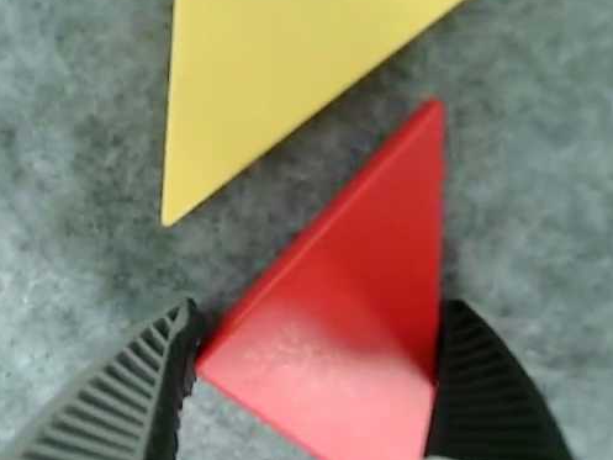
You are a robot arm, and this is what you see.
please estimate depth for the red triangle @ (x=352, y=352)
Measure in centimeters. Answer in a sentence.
The red triangle @ (x=352, y=352) lies at roughly 11.6 centimeters from the camera.
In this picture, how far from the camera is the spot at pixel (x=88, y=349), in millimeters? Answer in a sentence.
The range from the camera to the spot at pixel (x=88, y=349) is 133 millimeters.
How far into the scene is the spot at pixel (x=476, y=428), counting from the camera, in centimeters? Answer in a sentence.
From where the picture was taken, the spot at pixel (x=476, y=428) is about 8.7 centimeters away.
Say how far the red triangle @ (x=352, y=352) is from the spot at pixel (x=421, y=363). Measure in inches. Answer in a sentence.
The real-world distance between the red triangle @ (x=352, y=352) and the spot at pixel (x=421, y=363) is approximately 0.6 inches.
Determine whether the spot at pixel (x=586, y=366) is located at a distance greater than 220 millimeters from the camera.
No
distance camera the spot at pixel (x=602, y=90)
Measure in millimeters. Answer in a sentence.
From the viewpoint of this photo, the spot at pixel (x=602, y=90) is 119 millimeters away.
